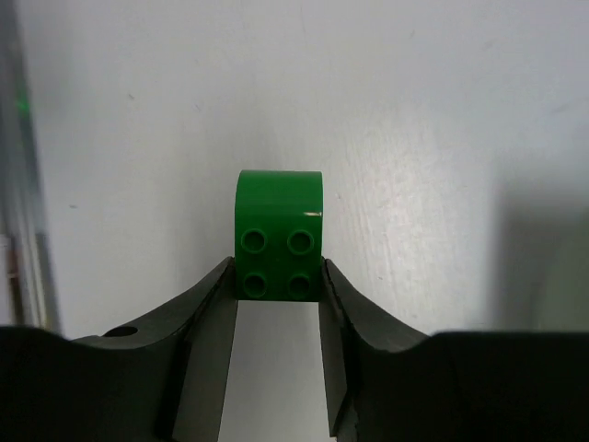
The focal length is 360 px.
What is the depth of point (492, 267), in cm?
24.4
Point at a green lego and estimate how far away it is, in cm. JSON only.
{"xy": [279, 204], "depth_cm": 13.0}
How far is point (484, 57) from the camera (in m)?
0.243
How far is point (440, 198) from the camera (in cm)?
24.7
